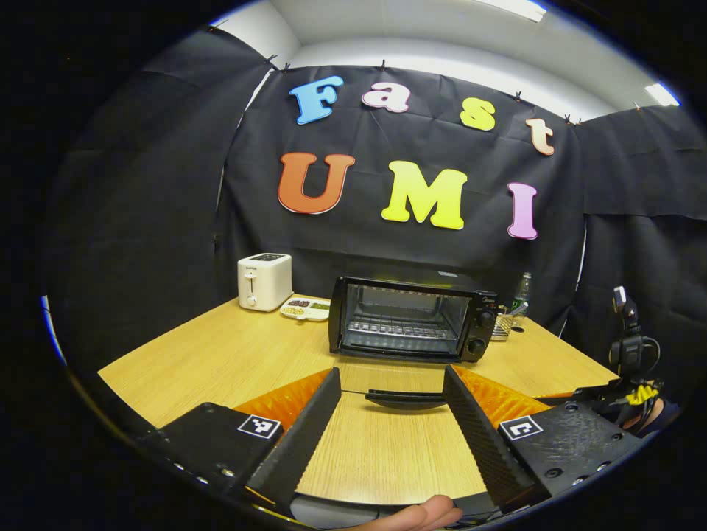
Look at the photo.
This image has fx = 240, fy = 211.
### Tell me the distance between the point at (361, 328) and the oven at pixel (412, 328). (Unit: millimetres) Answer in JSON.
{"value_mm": 112}

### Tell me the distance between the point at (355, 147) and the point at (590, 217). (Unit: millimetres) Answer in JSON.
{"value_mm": 1141}

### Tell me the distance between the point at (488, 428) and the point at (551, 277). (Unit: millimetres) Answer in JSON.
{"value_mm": 1109}

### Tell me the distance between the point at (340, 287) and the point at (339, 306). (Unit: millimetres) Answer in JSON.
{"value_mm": 39}

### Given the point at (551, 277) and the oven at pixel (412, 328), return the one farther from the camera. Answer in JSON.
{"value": "point at (551, 277)"}

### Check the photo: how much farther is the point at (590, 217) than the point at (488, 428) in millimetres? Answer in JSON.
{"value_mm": 596}

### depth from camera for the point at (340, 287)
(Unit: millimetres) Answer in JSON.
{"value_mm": 407}

